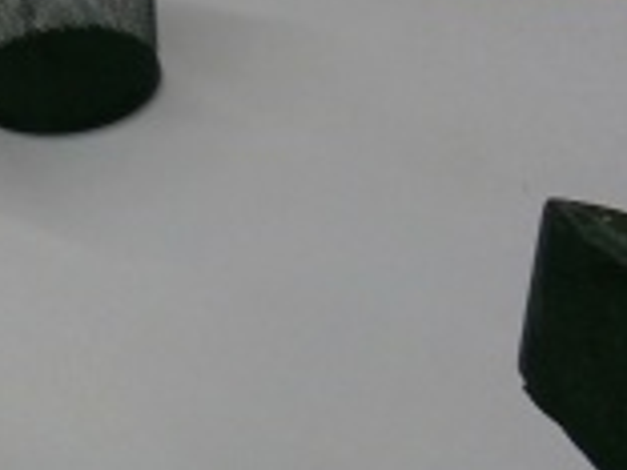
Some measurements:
What's the distance to the spot at (552, 375) from the camera position (cm)? Reply in plain English. -> I'd estimate 10.2cm.
How far is the spot at (560, 190) from me, looking through this camera (cm)? Reply in plain English. -> Estimated at 32.7cm.
Depth reading at the spot at (291, 54) (cm)? Reply in plain English. -> Around 38.6cm.
Compute the norm of the vector from the spot at (560, 190) to the spot at (552, 375). (Unit: cm) Reply in plain English. -> The distance is about 23.4cm.
Please report the distance between the lens and the spot at (70, 50). (Unit: cm) Reply in plain English. -> Approximately 30.9cm.
I'd like the distance from the camera to the spot at (432, 443). (Unit: cm) Reply in plain English. -> Estimated at 24.1cm.
